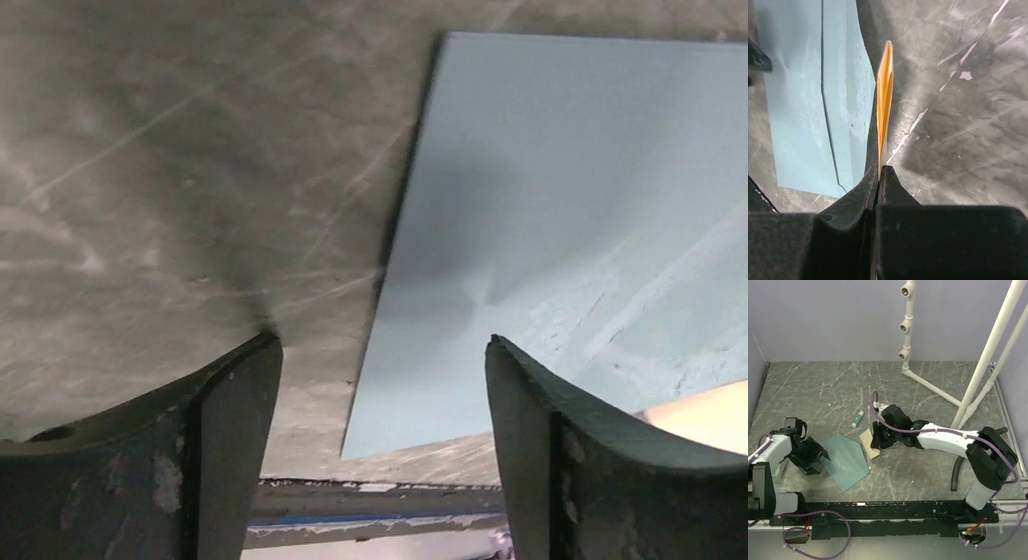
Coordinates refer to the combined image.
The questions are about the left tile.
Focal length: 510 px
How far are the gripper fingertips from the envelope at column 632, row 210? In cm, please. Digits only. 8.1
